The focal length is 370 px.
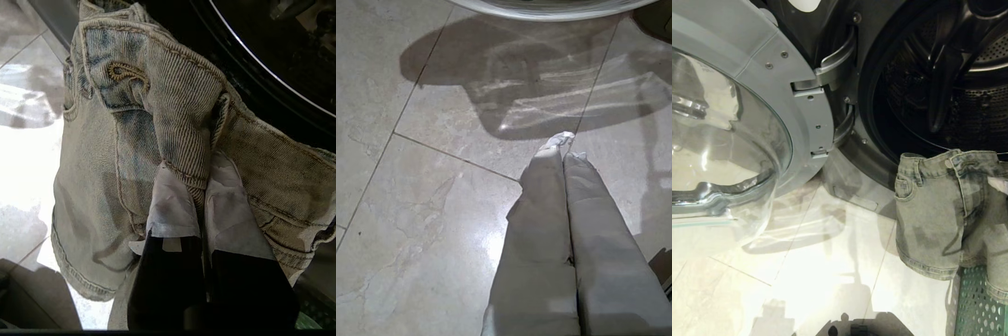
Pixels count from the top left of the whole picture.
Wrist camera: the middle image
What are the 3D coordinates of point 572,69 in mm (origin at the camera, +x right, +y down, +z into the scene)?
(140, -200, 750)

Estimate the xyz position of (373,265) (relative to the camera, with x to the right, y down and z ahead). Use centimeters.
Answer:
(-24.3, 18.2, 69.4)

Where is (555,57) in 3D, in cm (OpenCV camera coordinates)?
(10.6, -22.7, 75.8)

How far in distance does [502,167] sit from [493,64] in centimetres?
21.5

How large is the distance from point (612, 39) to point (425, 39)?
38.7cm

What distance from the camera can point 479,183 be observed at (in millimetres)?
713

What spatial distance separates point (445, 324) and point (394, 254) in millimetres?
161

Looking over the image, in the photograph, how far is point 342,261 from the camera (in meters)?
0.699

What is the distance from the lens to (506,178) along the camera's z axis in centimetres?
71.1

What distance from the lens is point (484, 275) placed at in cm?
67.7

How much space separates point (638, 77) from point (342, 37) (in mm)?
617

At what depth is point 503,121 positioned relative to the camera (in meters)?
0.735

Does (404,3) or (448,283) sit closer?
(448,283)

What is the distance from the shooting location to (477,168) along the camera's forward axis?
719mm

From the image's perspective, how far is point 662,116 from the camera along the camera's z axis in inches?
28.28

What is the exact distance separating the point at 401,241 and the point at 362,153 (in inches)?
7.53

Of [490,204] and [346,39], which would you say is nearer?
[490,204]

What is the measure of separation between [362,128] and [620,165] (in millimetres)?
510

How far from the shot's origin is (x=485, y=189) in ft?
2.328

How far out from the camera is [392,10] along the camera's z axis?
0.799 metres

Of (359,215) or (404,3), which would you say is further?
(404,3)
